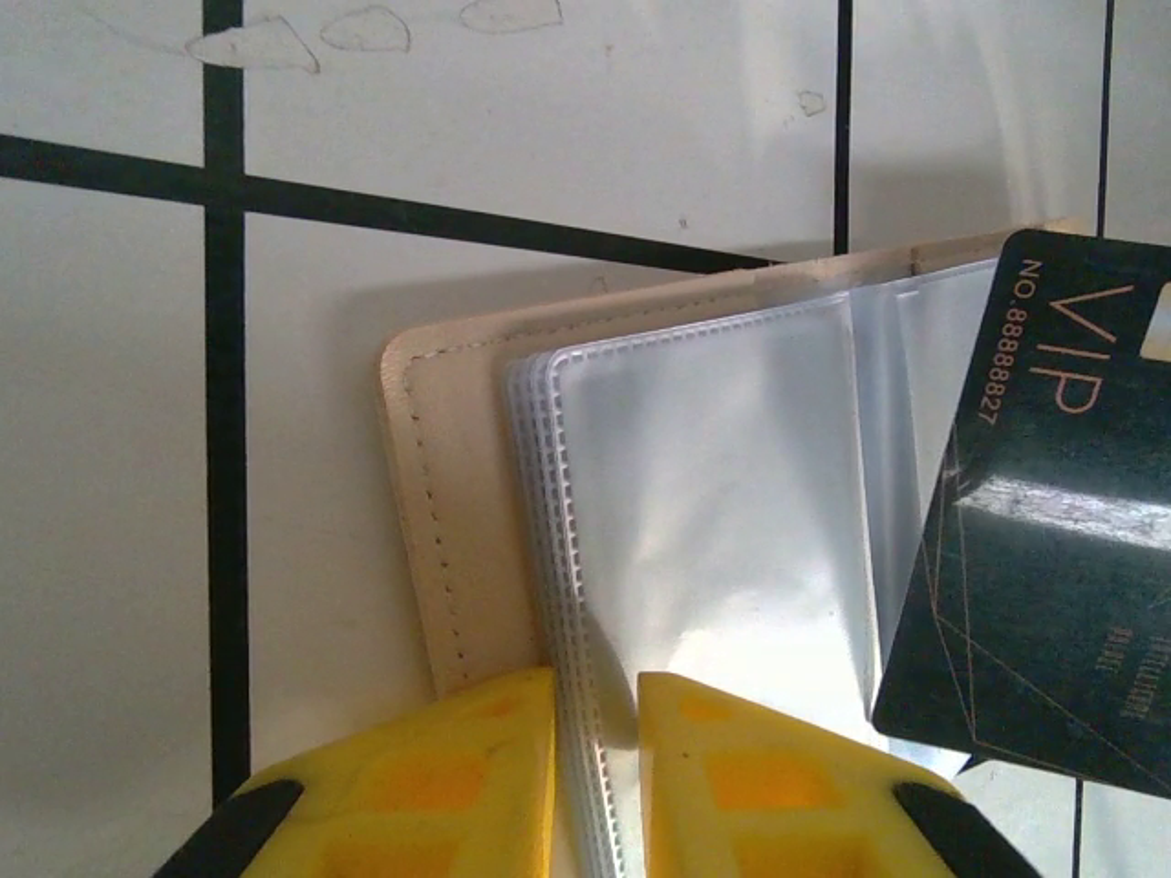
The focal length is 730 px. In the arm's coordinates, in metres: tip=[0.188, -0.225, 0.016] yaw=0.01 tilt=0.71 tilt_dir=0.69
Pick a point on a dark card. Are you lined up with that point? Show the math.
Dark card: at (1031, 657)
Going straight down, the gripper lands at: (583, 701)
Gap right in the image: about 0.072 m
Gap up in the image: about -0.001 m
Image right, in the arm's axes = (cos(yaw), sin(yaw)) = (cos(0.01), sin(0.01)) = (1.000, 0.010)
Image up, in the arm's axes = (-sin(yaw), cos(yaw)) = (-0.010, 1.000)
Move = gap right * image right + gap up * image up = 0.072 * (1.000, 0.010) + (-0.001) * (-0.010, 1.000) = (0.072, 0.000) m
New position = tip + move = (0.188, -0.225) + (0.072, 0.000) = (0.260, -0.225) m
Length of the move = sqrt(0.072^2 + 0.000^2) = 0.072 m
Lined up (within 0.02 m)? 0.072 >= 0.02, so no
